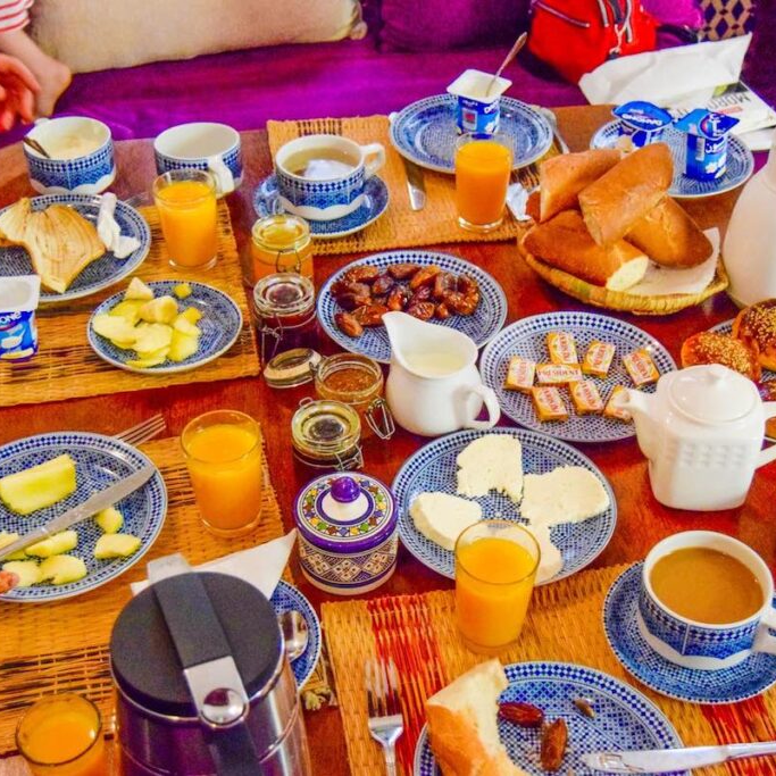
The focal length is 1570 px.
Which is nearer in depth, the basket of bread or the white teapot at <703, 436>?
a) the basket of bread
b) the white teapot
b)
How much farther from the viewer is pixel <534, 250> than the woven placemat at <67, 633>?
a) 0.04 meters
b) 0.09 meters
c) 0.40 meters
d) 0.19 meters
c)
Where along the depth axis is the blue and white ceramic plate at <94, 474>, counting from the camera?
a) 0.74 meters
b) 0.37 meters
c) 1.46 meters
c)
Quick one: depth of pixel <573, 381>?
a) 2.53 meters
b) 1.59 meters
b)
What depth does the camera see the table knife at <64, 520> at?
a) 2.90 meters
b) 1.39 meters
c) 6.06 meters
b)
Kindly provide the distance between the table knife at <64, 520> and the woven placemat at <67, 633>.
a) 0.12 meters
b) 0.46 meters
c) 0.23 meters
a)
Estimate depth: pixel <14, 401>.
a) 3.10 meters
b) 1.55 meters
b)
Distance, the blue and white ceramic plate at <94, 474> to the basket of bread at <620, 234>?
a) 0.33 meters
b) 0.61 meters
b)
